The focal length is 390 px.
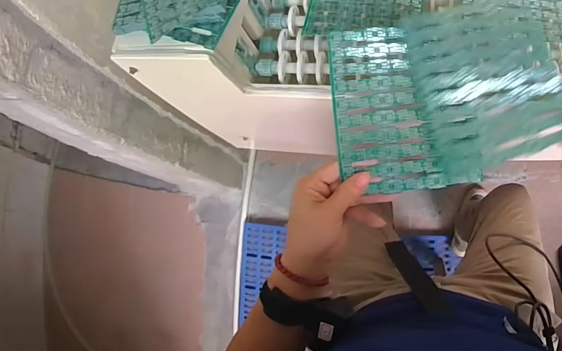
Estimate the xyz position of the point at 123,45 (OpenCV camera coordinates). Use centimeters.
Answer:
(-19.6, -13.9, 41.5)

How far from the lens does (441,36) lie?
338 millimetres

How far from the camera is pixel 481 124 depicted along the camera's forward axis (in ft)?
1.085

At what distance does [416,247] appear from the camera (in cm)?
121.7

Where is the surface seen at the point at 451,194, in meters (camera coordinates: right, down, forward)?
(0.567, 0.079, 1.208)

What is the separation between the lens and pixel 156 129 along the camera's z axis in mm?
926

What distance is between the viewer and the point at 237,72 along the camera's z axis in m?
0.436

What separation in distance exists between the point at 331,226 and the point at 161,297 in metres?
1.304

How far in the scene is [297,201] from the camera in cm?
37.7

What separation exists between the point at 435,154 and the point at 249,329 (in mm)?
286

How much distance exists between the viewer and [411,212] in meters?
1.252

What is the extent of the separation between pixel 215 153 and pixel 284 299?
2.907ft

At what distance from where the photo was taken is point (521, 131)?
12.43 inches

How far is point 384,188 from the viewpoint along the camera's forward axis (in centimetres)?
37.4

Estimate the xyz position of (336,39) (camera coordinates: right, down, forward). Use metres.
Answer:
(0.053, -0.138, 0.369)
